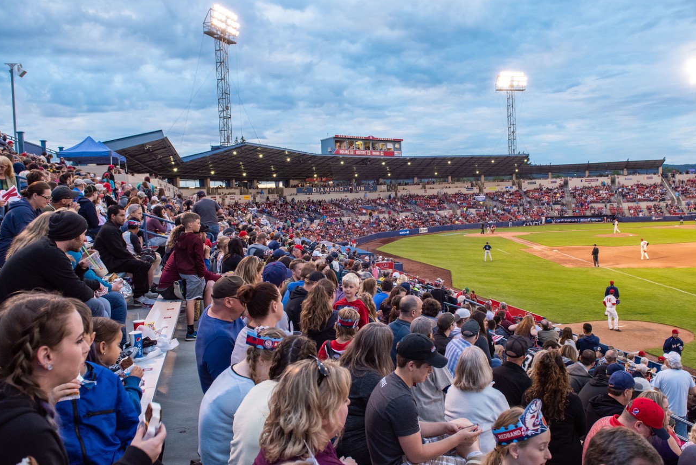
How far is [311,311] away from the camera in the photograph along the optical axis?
6.17 m

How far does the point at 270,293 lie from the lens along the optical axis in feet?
14.8

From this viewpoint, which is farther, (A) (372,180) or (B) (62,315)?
(A) (372,180)

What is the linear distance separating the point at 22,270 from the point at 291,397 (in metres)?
3.01

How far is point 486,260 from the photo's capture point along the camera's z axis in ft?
109

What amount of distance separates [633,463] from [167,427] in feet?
14.7

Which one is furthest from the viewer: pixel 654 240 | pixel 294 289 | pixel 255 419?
pixel 654 240

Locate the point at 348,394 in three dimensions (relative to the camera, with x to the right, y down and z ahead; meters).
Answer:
(0.00, 0.97, 2.87)

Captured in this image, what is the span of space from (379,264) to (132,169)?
115 ft

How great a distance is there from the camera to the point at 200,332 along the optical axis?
498 centimetres

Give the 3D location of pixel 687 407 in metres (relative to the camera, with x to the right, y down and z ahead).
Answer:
(5.93, 3.05, 8.03)

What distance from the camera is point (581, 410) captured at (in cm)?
465

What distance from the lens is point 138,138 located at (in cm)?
3698

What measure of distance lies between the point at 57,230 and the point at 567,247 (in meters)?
39.7

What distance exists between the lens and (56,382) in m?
2.44

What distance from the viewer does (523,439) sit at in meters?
3.00

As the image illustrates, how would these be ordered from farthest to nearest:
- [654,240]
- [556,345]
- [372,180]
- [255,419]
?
[372,180], [654,240], [556,345], [255,419]

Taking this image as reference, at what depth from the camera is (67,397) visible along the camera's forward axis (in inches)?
107

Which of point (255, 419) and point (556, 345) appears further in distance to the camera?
point (556, 345)

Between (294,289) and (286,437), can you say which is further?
(294,289)

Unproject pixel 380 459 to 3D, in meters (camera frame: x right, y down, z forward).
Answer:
(0.27, 1.84, 3.90)

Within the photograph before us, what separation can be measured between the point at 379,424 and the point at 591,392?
120 inches

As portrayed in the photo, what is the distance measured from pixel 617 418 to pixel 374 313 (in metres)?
3.78
